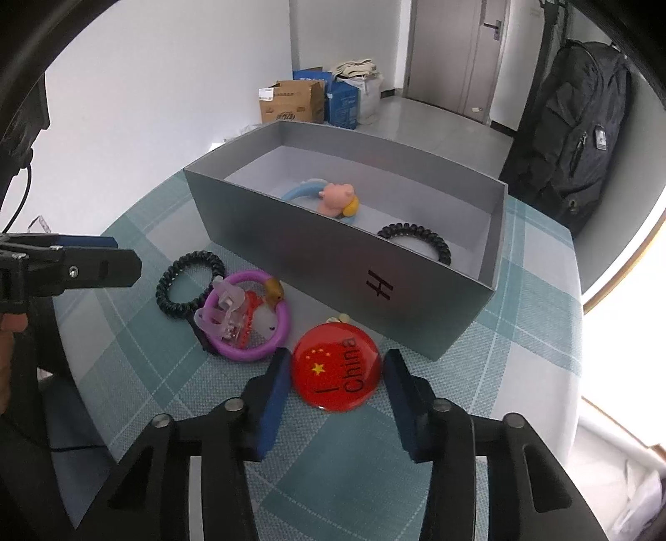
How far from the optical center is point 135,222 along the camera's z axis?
0.642 ft

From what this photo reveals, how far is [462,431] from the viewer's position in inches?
2.41

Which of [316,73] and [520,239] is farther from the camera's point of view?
[316,73]

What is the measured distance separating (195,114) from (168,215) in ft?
3.087

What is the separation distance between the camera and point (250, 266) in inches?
6.42

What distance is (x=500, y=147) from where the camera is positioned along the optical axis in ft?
4.549

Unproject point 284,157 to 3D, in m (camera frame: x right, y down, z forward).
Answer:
(-0.048, -0.116, 0.200)

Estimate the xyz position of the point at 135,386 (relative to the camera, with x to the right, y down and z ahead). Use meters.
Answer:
(-0.122, 0.058, 0.109)

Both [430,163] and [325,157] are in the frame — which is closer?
[430,163]

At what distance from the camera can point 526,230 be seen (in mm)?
195

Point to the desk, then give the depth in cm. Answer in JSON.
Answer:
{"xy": [520, 333], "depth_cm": 13.4}

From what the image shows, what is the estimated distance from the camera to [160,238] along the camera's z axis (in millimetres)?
181

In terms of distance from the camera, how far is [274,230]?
120 mm

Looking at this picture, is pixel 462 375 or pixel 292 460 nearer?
pixel 292 460

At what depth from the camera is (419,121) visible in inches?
58.59

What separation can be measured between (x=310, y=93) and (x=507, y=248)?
1.062 meters

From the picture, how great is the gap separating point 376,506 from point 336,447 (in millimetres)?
36

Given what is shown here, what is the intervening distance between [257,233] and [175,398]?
103 millimetres
